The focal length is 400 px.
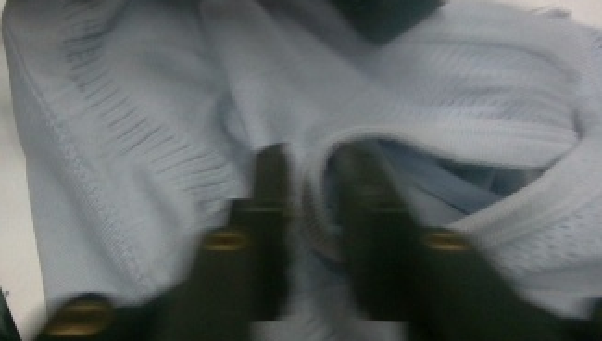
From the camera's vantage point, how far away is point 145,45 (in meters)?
0.156

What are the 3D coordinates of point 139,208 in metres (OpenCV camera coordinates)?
(-0.049, 0.012, 0.120)

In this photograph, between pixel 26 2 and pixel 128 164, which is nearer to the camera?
pixel 128 164

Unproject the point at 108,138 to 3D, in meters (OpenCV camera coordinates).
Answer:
(-0.067, -0.011, 0.134)

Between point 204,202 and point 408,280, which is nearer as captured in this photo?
point 408,280

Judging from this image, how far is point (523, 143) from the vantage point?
129mm

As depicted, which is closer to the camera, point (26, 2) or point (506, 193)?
point (506, 193)

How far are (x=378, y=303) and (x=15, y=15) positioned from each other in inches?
6.82

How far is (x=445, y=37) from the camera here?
14.0 centimetres

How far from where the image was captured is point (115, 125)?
5.41 inches

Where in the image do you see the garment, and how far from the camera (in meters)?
(158, 102), 0.142 meters

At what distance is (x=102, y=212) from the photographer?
0.120 metres

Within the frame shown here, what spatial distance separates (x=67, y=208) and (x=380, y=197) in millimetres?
110

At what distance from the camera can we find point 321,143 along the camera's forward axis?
118 millimetres

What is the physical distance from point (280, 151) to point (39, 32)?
0.394 feet

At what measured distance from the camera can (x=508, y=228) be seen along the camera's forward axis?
0.115 metres

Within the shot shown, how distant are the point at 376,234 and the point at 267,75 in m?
0.079

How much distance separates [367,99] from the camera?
0.133 meters
